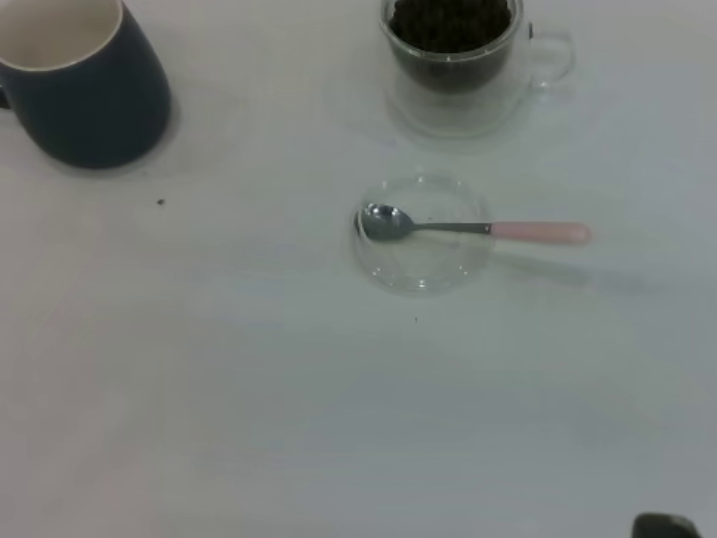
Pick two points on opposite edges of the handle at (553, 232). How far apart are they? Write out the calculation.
True span ≈ 6.1 cm
Endpoints: (491, 231), (590, 234)
Span in the image = √((590 − 491)² + (234 − 231)²) = 99 px
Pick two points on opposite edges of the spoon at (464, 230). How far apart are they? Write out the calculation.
True span ≈ 14.2 cm
Endpoints: (355, 220), (584, 243)
Span in the image = √((584 − 355)² + (243 − 220)²) = 230 px
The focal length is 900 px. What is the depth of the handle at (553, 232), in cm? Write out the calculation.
Depth = focal length × true span ÷ span in the image = 900 × 6.1 ÷ 99 = 55.5 cm
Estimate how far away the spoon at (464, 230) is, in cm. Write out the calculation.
Depth = focal length × true span ÷ span in the image = 900 × 14.2 ÷ 230 = 55.6 cm
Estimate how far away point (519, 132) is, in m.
0.592
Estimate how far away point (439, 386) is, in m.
0.507
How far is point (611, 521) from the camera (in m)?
0.470
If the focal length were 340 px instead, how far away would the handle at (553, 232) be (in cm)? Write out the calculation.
Depth = focal length × true span ÷ span in the image = 340 × 6.1 ÷ 99 = 20.9 cm
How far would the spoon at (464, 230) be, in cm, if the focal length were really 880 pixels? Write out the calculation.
Depth = focal length × true span ÷ span in the image = 880 × 14.2 ÷ 230 = 54.3 cm
